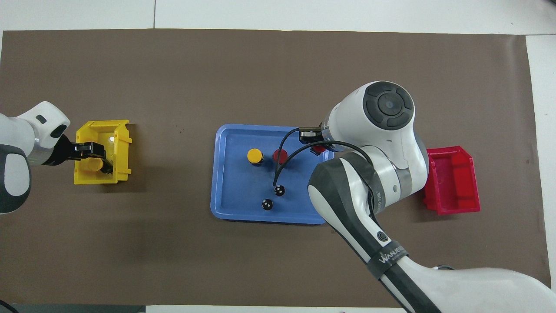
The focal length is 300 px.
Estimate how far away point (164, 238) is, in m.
0.83
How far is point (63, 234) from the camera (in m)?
0.83
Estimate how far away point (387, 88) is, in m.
0.40
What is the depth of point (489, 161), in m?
0.85
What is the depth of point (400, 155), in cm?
40.7
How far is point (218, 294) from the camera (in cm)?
81.2
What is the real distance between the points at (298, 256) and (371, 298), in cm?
22.7
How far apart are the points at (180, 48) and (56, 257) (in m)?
0.68
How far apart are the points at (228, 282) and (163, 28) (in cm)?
76.2
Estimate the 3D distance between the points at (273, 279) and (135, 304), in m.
0.38
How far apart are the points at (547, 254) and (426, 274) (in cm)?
75.6
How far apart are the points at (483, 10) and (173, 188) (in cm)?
107.6
